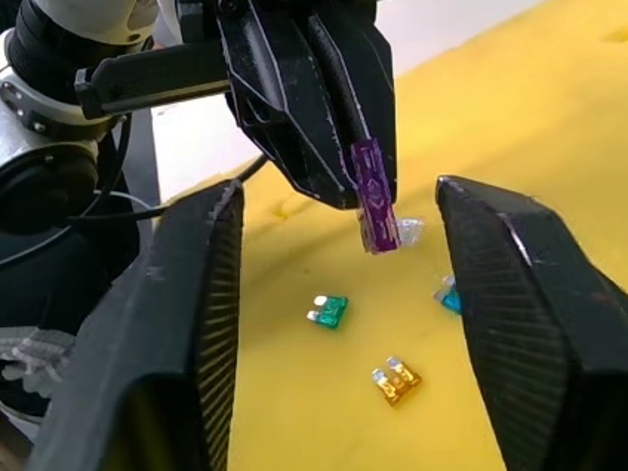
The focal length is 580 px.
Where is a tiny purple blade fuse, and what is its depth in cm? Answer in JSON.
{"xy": [375, 215], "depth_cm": 9.8}
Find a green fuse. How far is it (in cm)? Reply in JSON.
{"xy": [329, 305], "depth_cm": 31.6}
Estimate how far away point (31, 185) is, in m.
0.292
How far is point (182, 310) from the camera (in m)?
0.062
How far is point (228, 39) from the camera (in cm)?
14.3
